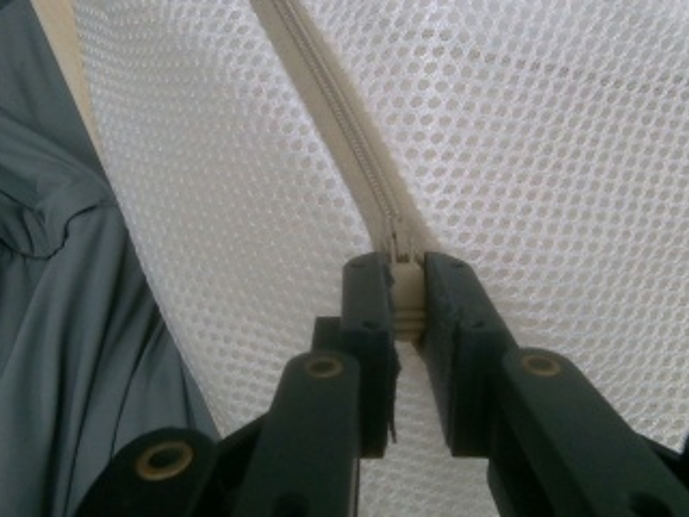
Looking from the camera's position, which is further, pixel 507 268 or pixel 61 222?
pixel 61 222

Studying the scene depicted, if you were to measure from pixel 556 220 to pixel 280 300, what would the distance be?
8.3 cm

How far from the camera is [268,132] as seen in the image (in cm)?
10.7

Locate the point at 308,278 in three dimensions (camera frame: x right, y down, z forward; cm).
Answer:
(-0.8, 0.5, 10.7)

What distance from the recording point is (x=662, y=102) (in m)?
0.138

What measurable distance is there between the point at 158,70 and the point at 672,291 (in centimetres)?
16.0

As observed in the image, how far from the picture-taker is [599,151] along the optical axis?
0.137m

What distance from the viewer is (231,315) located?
0.382 ft

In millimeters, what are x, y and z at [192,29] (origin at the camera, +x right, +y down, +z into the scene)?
(-37, -56, 115)

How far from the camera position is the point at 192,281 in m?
0.122

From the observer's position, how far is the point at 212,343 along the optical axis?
0.120 m

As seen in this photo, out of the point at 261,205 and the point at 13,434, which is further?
the point at 13,434

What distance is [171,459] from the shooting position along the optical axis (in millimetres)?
58

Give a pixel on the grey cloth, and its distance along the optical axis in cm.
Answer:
[9, 324], 21.3 cm

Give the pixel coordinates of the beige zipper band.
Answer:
[334,106]

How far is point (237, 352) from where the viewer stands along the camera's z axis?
11.5cm

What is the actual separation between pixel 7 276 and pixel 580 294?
247 millimetres
